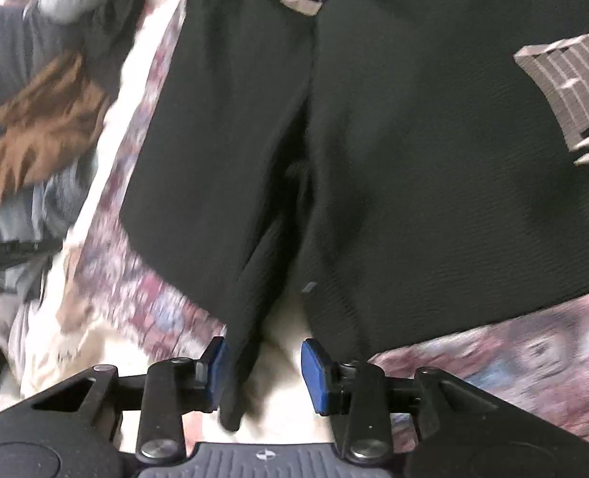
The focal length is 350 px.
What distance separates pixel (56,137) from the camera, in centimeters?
49.5 centimeters
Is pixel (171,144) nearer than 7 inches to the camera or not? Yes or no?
No
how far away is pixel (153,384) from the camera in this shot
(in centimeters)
7.7 centimeters
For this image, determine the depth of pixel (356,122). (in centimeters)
22.2 centimeters
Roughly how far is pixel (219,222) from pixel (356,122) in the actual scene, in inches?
5.4 inches
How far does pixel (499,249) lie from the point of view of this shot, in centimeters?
16.1 centimeters
